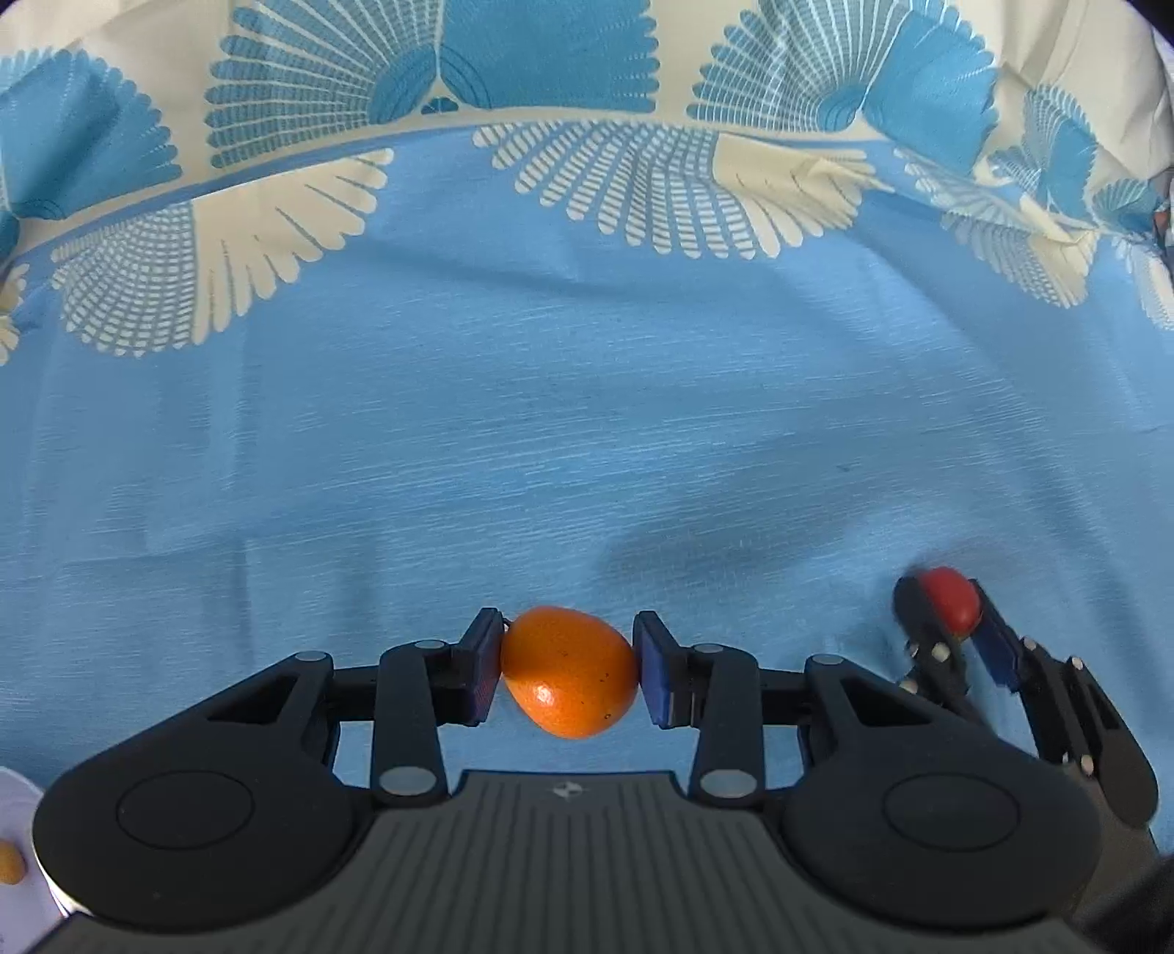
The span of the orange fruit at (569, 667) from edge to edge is 4 cm.
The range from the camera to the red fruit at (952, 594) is 17 cm.
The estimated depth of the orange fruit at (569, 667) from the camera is 12 cm.
